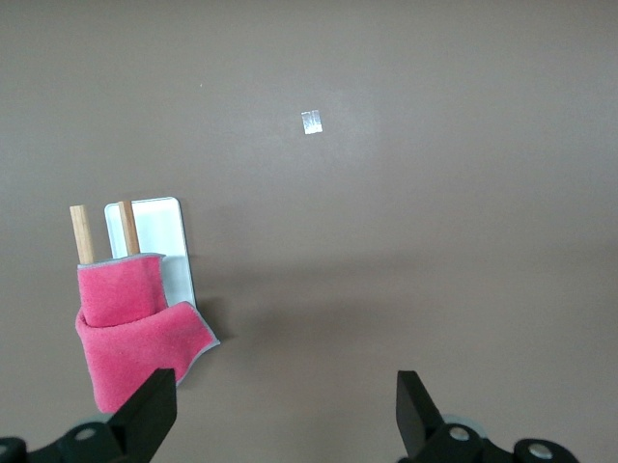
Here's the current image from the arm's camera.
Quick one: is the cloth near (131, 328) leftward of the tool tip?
Yes
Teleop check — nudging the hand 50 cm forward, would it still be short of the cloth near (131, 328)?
No
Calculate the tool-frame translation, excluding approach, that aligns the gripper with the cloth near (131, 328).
Left: 19.7 cm and down: 6.7 cm
